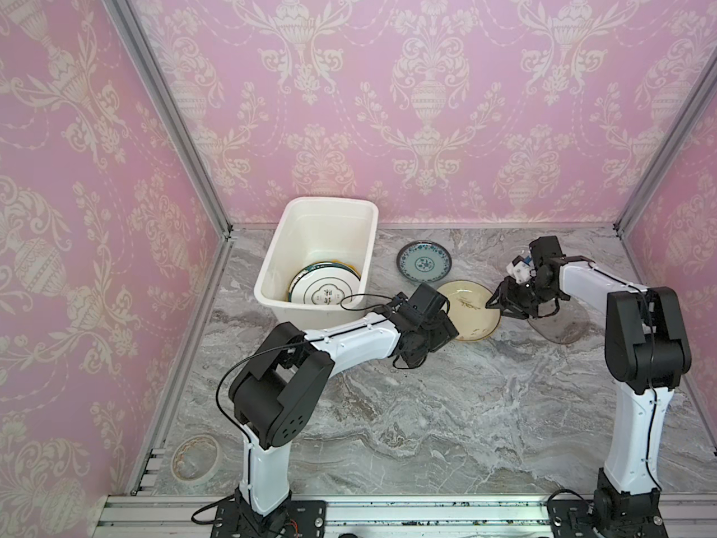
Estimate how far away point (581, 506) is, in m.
0.764
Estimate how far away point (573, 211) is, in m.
1.247
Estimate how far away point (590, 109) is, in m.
0.984
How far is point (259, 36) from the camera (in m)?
0.860
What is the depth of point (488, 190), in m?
1.174
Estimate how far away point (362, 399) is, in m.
0.906
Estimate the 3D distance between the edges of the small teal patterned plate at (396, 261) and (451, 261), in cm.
15.1
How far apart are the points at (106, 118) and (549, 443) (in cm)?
107.1
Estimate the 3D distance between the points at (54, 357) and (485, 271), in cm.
92.2
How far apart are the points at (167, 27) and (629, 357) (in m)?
1.038
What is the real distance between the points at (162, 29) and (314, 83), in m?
0.313
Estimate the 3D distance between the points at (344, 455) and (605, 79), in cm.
98.3
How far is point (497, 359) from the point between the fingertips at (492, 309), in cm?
12.4
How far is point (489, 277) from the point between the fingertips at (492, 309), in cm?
12.6
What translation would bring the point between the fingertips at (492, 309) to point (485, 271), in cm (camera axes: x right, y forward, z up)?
0.5, 10.8, 9.1
